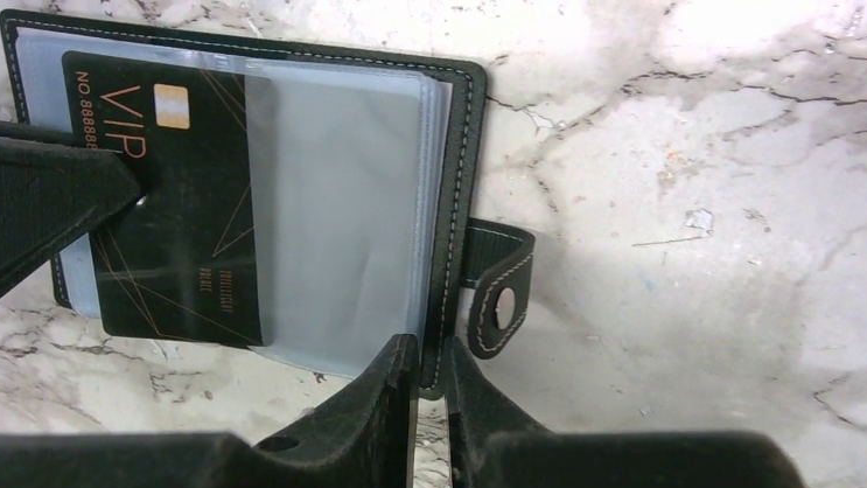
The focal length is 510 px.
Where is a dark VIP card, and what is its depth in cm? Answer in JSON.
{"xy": [154, 111], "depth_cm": 13.9}
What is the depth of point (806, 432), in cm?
14.2
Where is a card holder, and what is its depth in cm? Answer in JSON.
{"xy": [363, 127], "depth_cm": 13.7}
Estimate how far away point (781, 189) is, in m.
0.12
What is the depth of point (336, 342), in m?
0.17
